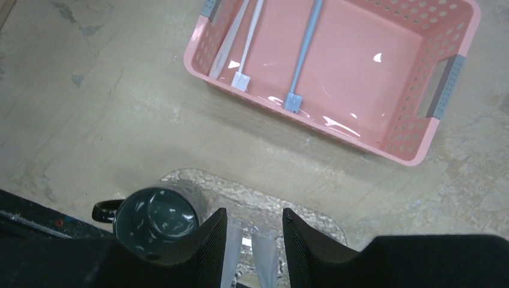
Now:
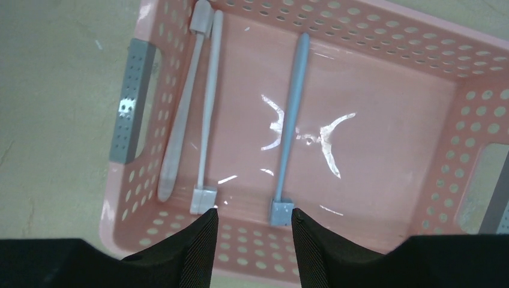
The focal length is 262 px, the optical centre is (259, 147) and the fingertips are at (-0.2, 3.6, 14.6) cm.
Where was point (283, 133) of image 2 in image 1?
[300, 49]
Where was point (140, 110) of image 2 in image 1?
out of view
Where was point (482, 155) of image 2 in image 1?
[433, 70]
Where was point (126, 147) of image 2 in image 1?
[211, 8]
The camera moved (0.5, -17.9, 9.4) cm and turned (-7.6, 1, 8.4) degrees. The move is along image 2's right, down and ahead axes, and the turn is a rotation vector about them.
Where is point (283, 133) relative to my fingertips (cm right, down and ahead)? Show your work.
In image 1: (300, 49)
Lens distortion: small
Without the rotation = (300, 49) rotated by (7.6, -1, -8.4) degrees = (279, 2)
Parallax in y = 2 - 133 = -131 px
Pixels from centre = 2 - 147 = -145 px
Depth = (focal length * move down - pixels from centre * move ahead) / parallax = (262 * (-17.9) - (-145) * 9.4) / (-131) = (-4689.8 - (-1363)) / (-131) = -3326.8 / (-131) = 25.4 cm
Right of the camera = (x - centre x) * depth / focal length = (283 - 259) * 25.4 / 262 = 2.3 cm
Down from the camera = (y - centre y) * depth / focal length = (133 - 147) * 25.4 / 262 = -1.4 cm
From the fingertips = (right, down, depth) - fingertips = (2.3, -1.4, 25.4) - (-0.2, 3.6, 14.6) = (2.5, -5.0, 10.8) cm
Between the fingers? no
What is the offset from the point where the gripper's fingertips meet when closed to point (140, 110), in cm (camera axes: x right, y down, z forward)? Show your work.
In image 1: out of view, so can't triangulate
Depth ≈ 17.0 cm
Right of the camera = (x - centre x) * depth / focal length = (140 - 259) * 17.0 / 262 = -7.7 cm
Down from the camera = (y - centre y) * depth / focal length = (110 - 147) * 17.0 / 262 = -2.4 cm
From the fingertips = (right, down, depth) - fingertips = (-7.7, -2.4, 17.0) - (-0.2, 3.6, 14.6) = (-7.5, -6.0, 2.4) cm
Between the fingers? no
